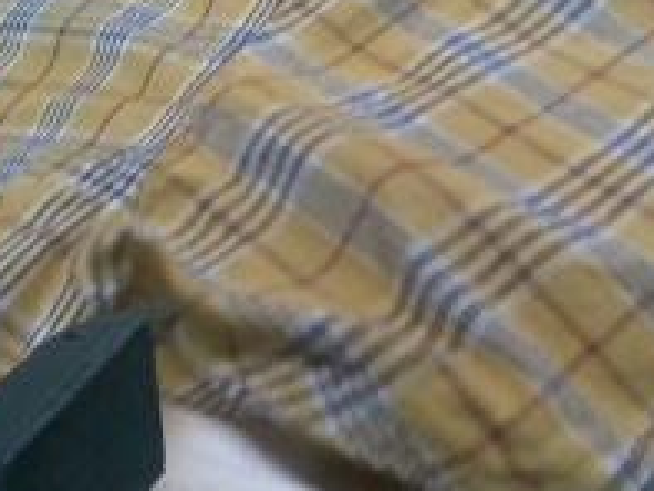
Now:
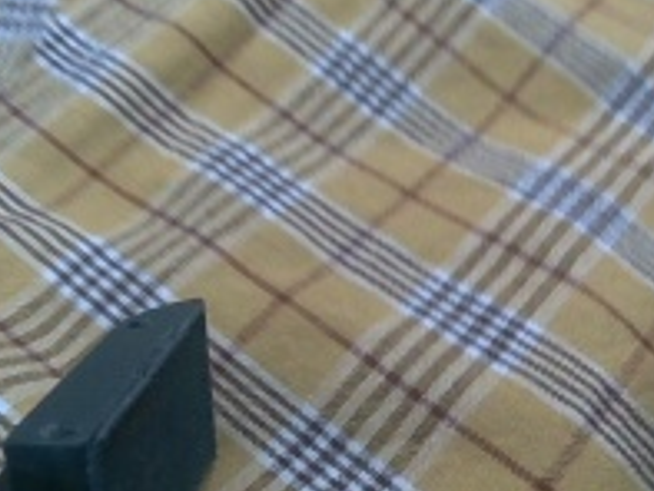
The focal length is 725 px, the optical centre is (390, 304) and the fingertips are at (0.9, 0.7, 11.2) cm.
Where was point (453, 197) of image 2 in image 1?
[632, 75]
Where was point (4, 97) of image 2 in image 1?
out of view
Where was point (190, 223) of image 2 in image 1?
[434, 81]
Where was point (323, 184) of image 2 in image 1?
[531, 63]
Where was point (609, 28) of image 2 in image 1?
out of view
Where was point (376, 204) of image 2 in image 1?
[572, 77]
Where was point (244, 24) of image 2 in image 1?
out of view
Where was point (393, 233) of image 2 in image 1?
[588, 95]
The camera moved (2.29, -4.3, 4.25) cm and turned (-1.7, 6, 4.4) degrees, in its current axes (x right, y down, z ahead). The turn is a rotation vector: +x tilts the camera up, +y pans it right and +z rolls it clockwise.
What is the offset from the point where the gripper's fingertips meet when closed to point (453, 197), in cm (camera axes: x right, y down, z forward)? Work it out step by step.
Same point in image 1: (632, 75)
Lens distortion: small
With the camera's turn undone = (632, 75) rotated by (1.7, -6, -4.4) degrees = (534, 43)
Disparity in y = 43 − 197 = -154 px
Pixels from centre = 43 − 304 = -261 px
Depth = (focal length × move down − pixels from centre × move ahead) / disparity = (725 × (-4.3) − (-261) × 4.25) / (-154) = (-3117.5 − (-1109.25)) / (-154) = -2008.25 / (-154) = 13.0 cm
Right of the camera = (x − centre x) × depth / focal length = (453 − 390) × 13.0 / 725 = 1.1 cm
Down from the camera = (y − centre y) × depth / focal length = (197 − 304) × 13.0 / 725 = -1.9 cm
Offset = (right, down, depth) − fingertips = (1.1, -1.9, 13.0) − (0.9, 0.7, 11.2) = (0.2, -2.6, 1.8) cm
Would the fingertips close on that exact spot? no
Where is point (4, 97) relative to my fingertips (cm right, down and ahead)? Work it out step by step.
Same point in image 1: out of view, so can't triangulate
Estimated depth ≈ 13.8 cm
Right of the camera = (x − centre x) × depth / focal length = (4 − 390) × 13.8 / 725 = -7.3 cm
Down from the camera = (y − centre y) × depth / focal length = (97 − 304) × 13.8 / 725 = -3.9 cm
Offset = (right, down, depth) − fingertips = (-7.3, -3.9, 13.8) − (0.9, 0.7, 11.2) = (-8.2, -4.6, 2.6) cm
Would the fingertips close on that exact spot? no
